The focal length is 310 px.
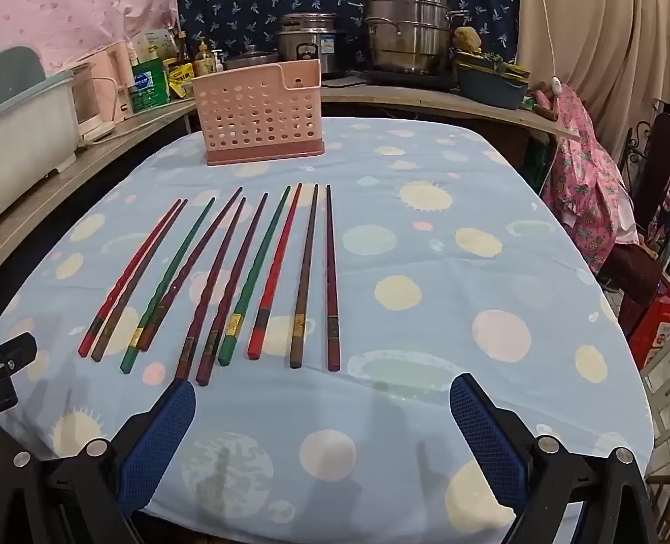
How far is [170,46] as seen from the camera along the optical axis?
966 millimetres

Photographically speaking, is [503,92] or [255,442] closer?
[255,442]

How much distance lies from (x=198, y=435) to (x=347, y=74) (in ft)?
3.931

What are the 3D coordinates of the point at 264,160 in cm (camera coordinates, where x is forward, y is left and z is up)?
(44.0, 10.3, 16.7)

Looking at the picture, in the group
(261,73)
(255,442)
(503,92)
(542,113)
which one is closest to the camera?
(255,442)

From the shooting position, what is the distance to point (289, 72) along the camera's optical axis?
16.08 inches

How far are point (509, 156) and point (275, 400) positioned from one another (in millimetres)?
985

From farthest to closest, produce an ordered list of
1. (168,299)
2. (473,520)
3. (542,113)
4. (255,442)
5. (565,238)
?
1. (542,113)
2. (565,238)
3. (168,299)
4. (255,442)
5. (473,520)

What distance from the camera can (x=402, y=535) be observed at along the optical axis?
0.110m

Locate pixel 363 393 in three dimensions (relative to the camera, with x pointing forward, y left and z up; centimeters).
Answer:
(17.3, -1.7, -7.0)

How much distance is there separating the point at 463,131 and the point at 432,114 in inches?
8.39

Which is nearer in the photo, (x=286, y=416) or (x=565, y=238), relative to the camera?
(x=286, y=416)

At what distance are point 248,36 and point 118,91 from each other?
72.1 centimetres

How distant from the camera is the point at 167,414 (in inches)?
3.20

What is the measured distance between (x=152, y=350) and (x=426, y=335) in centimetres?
19.4

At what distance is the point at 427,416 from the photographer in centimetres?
15.9

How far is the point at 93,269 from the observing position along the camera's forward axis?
273mm

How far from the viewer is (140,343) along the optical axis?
198mm

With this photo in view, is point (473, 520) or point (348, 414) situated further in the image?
point (348, 414)

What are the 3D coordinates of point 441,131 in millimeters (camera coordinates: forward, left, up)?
(554, -210, 280)

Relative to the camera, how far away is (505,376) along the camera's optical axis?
6.81 inches

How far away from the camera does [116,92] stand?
59.8 centimetres

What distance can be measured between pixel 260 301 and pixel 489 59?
0.867 metres
